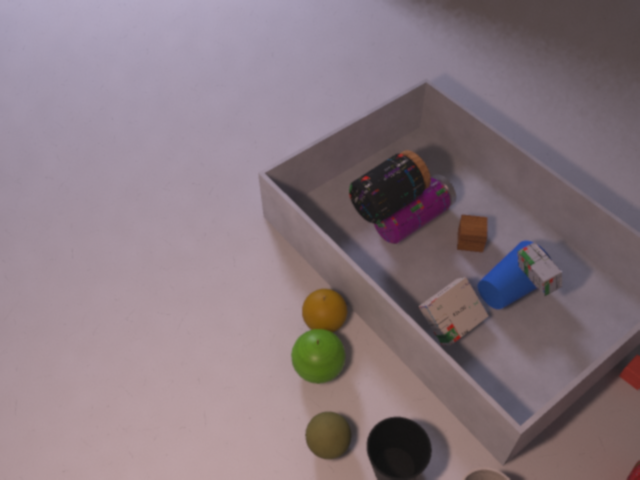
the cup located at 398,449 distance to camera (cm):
99.6
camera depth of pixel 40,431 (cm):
102.5
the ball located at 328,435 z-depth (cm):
94.8
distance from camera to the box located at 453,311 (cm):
108.5
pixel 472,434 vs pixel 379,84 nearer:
pixel 472,434
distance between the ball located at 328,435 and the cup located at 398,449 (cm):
11.9
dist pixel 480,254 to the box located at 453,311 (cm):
17.0
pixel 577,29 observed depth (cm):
161.4
